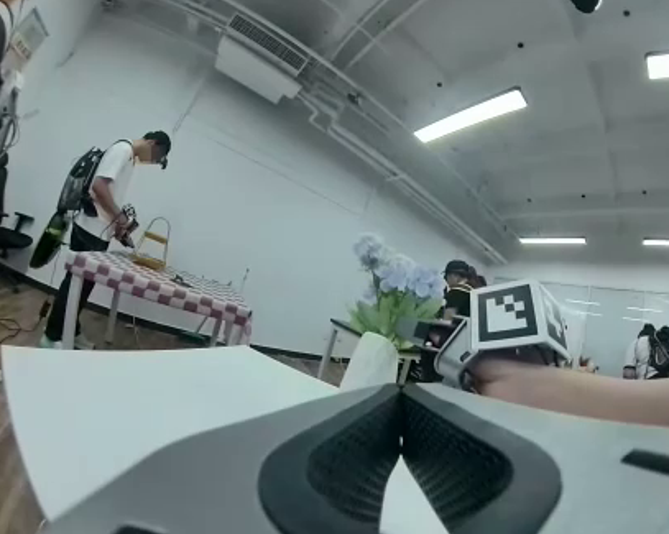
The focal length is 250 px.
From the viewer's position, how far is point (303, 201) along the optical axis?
10.483 ft

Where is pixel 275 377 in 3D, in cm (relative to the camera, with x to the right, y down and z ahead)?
(-15.6, 27.4, 60.9)

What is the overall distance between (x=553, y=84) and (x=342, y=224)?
312.8 cm

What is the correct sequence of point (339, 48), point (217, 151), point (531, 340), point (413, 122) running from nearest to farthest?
point (531, 340) < point (339, 48) < point (217, 151) < point (413, 122)

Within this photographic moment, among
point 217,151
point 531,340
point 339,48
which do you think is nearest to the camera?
point 531,340

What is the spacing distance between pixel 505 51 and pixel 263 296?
380.0 cm

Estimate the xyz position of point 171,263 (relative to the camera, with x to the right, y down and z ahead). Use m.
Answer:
(-1.773, -0.032, 2.604)

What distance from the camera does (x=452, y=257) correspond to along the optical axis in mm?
4570

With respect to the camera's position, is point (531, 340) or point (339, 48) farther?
point (339, 48)

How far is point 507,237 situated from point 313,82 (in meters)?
5.104

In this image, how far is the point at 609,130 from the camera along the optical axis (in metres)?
1.553

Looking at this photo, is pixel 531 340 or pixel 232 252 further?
pixel 232 252

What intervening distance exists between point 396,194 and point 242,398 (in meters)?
3.855

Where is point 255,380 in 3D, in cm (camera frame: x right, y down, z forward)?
(-19.0, 25.8, 55.6)

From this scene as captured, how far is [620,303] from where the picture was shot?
250.3 centimetres

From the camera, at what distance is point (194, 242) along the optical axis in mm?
2694

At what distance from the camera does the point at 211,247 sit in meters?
2.778

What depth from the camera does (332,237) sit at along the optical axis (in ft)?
11.235

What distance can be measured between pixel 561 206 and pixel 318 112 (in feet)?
14.423

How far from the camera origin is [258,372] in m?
0.607

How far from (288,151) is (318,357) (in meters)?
2.774

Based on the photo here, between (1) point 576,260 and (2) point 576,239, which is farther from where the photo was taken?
(1) point 576,260

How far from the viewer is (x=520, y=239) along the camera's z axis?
3641 mm
